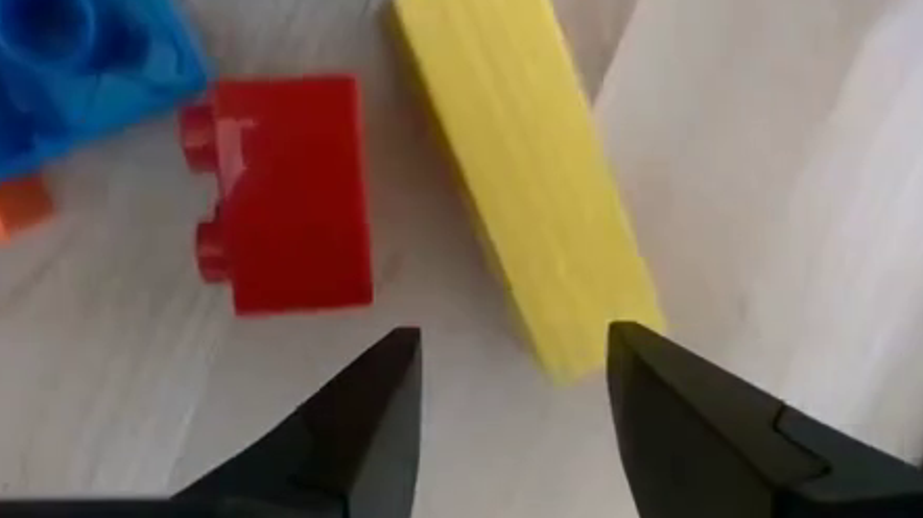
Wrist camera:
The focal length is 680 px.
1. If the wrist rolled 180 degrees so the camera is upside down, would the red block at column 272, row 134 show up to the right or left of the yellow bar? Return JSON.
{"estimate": "right"}
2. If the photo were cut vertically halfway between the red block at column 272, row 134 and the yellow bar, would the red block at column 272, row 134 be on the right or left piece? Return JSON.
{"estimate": "left"}
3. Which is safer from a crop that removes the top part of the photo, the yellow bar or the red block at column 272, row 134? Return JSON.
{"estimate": "the red block"}
